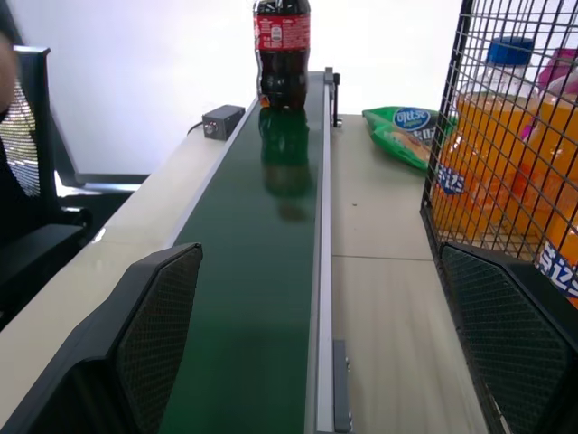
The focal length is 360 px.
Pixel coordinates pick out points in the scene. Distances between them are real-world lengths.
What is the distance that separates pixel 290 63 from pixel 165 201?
209 mm

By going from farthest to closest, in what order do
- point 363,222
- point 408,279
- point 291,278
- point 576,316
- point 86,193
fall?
1. point 86,193
2. point 363,222
3. point 408,279
4. point 291,278
5. point 576,316

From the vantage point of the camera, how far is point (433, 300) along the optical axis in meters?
0.262

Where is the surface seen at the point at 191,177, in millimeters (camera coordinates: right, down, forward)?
(-120, -51, 444)

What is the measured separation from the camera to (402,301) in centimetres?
26.1

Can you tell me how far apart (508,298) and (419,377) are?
0.164 m

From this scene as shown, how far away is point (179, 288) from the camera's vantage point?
0.084 m

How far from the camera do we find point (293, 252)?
0.202 meters

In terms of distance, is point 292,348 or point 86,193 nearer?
point 292,348

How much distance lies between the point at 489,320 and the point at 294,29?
379 millimetres

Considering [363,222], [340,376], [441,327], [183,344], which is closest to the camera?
[183,344]

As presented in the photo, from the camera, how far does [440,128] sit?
31.2 centimetres

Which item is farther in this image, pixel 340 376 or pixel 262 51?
pixel 262 51

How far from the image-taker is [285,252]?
7.96 inches

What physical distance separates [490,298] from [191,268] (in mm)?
72

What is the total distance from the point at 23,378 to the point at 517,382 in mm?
264

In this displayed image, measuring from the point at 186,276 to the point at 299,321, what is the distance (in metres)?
0.083

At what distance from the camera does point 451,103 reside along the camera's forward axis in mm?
298

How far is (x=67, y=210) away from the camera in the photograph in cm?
64.3

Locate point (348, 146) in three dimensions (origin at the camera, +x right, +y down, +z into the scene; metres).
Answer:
(0.083, -0.102, 0.499)

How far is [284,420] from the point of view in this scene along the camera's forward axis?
12.3 cm

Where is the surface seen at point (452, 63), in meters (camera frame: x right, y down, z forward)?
(0.133, -0.126, 0.287)

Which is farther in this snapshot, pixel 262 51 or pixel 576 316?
pixel 262 51
